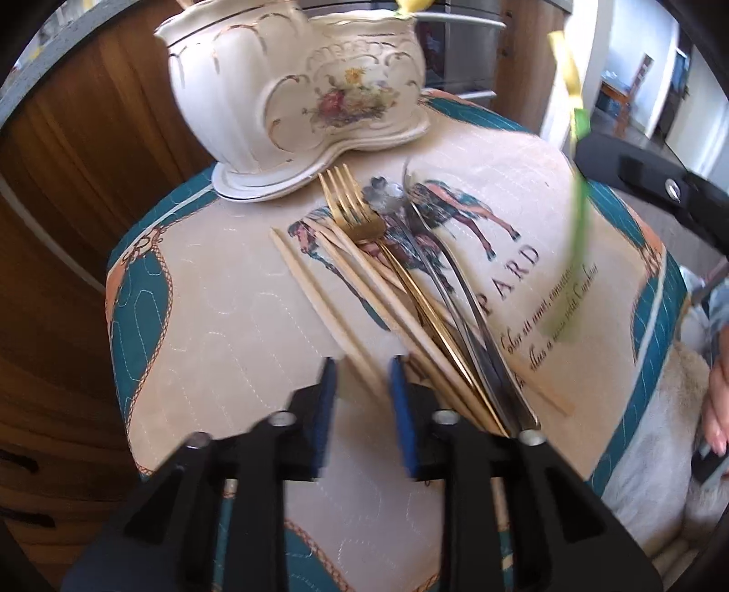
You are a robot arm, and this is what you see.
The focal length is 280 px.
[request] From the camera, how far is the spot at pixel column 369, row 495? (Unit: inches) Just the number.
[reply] 4.0
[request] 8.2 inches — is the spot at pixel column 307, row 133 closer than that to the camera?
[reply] Yes
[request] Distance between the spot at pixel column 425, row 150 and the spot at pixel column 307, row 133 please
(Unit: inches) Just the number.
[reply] 4.1
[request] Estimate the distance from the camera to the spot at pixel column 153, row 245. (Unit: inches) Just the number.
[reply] 7.0
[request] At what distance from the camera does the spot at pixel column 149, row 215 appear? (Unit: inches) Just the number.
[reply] 7.8
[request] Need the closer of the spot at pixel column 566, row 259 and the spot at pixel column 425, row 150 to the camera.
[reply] spot at pixel column 566, row 259
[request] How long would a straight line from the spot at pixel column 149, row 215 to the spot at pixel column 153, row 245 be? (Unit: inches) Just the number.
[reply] 2.0
